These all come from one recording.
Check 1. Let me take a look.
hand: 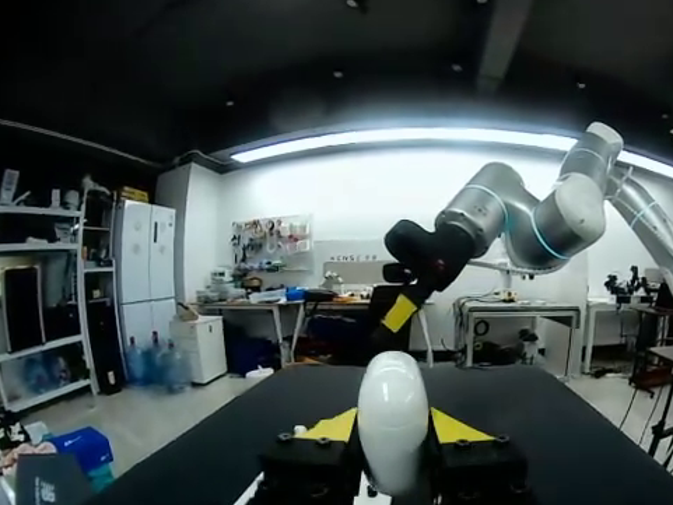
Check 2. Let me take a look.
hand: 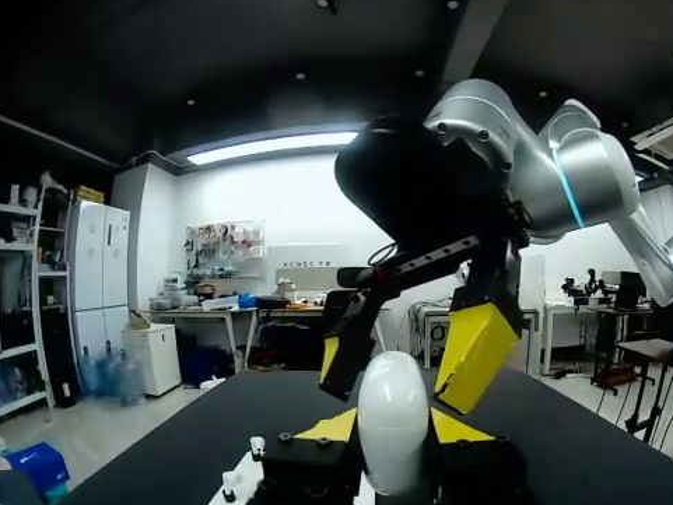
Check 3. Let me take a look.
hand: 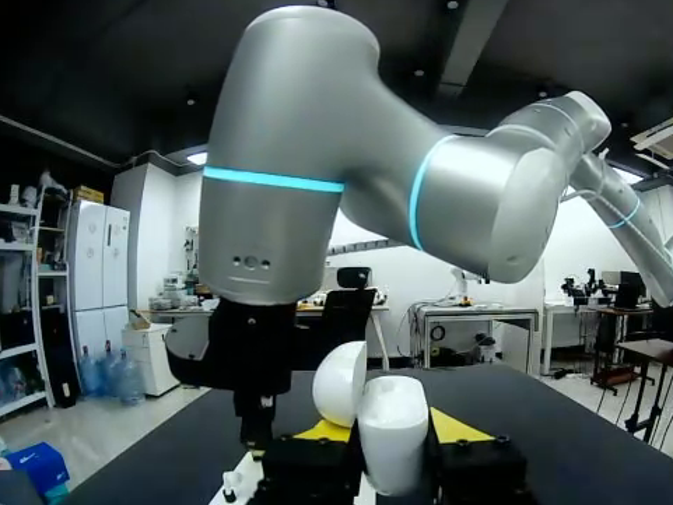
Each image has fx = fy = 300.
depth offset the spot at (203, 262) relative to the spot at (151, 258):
-299.5 cm
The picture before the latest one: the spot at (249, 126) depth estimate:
317.3 cm
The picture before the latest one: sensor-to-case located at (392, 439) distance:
7.9 cm
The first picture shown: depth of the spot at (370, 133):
288.3 cm
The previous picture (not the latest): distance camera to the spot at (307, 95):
306.6 cm
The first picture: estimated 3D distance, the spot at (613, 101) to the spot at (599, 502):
419.8 cm
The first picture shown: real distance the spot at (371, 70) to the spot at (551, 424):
343.9 cm
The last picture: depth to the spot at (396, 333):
297.1 cm
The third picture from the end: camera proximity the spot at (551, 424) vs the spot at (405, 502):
the spot at (405, 502)
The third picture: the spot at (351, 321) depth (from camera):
206.2 cm
